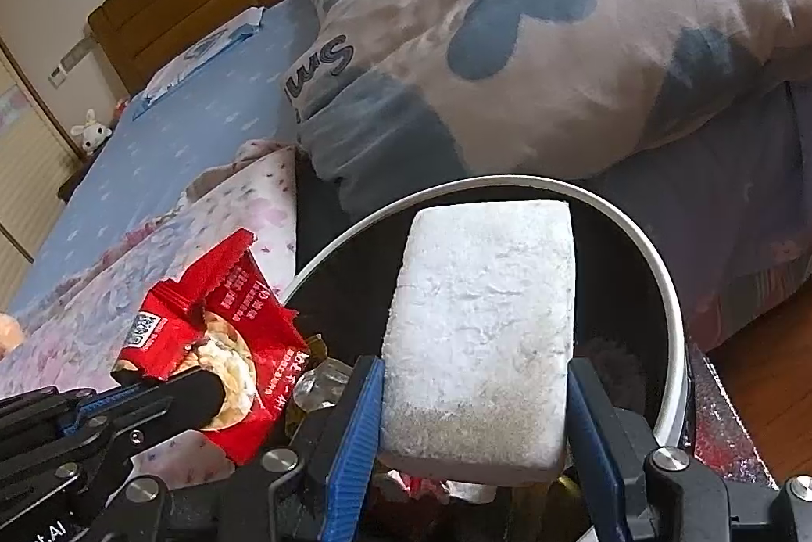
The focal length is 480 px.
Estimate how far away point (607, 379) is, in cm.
24.6
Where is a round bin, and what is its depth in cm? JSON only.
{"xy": [348, 309], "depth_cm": 26.0}
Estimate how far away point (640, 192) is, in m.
0.40
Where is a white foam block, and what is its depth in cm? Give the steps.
Pixel: (479, 330)
Endpoints: (384, 336), (572, 344)
Span in the image = sqrt((572 - 384)**2 + (344 - 336)**2) = 188 px
Real span ~ 4.8 cm
Depth = focal length * real span / span in the image = 480 * 4.8 / 188 = 12.3 cm
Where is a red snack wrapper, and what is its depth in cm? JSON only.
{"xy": [227, 285], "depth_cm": 16.5}
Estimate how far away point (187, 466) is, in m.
0.20
